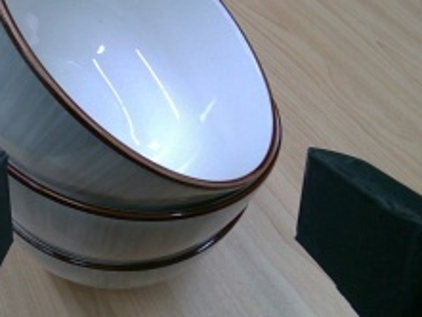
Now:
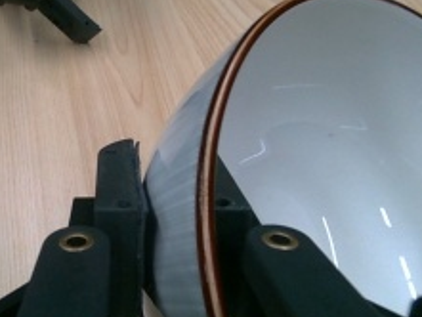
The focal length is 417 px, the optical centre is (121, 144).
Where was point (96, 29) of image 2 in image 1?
out of view
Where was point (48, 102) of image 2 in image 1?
out of view
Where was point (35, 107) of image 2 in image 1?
out of view
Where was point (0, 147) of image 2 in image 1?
out of view
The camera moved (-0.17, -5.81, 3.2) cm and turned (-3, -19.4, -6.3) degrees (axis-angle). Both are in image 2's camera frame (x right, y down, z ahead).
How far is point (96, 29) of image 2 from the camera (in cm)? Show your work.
In image 1: out of view, so can't triangulate
Depth by eye ≈ 28.3 cm
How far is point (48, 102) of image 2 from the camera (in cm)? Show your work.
In image 1: out of view, so can't triangulate
Depth by eye ≈ 27.4 cm
